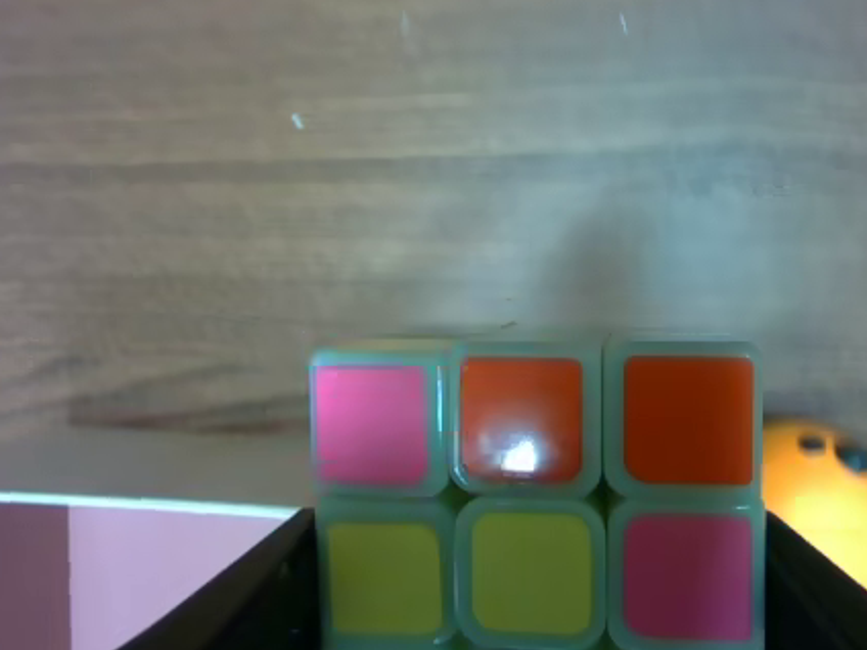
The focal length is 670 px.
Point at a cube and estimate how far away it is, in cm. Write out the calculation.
Pixel: (530, 542)
Edge pixels: (459, 574), (604, 574)
Span in pixels = 604 - 459 = 145 px
True span: about 1.7 cm
Distance = focal length * true span / span in pixels = 670 * 1.7 / 145 = 7.9 cm
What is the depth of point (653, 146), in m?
0.28
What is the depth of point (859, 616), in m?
0.06
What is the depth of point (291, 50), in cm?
29.7
